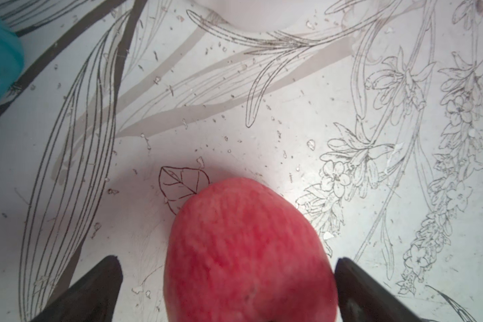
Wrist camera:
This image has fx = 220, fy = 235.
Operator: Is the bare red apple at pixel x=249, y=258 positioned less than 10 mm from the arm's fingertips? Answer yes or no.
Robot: no
